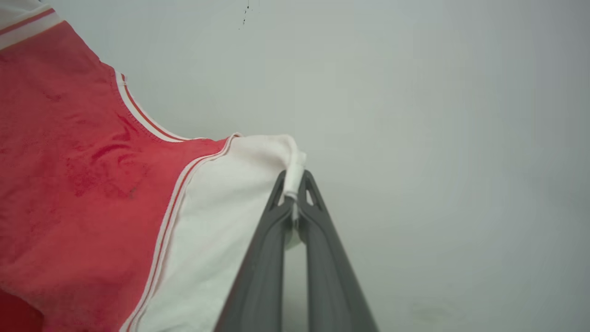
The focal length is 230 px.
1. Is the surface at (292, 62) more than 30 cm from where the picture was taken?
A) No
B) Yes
B
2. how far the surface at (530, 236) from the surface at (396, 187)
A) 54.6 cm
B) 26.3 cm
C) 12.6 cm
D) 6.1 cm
B
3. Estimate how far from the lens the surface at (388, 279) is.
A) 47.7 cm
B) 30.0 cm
A
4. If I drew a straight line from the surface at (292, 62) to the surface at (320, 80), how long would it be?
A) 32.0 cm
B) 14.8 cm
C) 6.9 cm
C
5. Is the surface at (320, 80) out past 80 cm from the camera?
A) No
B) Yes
A
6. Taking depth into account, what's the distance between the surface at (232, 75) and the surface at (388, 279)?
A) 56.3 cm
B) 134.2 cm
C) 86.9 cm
A
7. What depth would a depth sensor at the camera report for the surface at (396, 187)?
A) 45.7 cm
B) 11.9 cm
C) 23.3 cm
A
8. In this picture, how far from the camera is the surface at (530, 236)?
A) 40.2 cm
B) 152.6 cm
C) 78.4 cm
A
